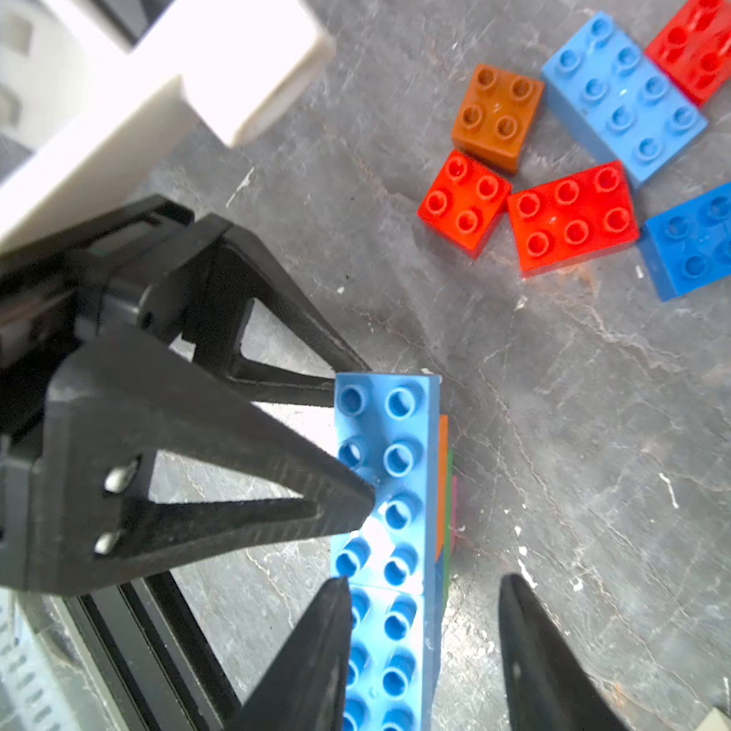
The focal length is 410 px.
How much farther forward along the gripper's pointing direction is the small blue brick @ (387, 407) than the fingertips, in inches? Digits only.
1.8
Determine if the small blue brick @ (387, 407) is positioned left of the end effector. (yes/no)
yes
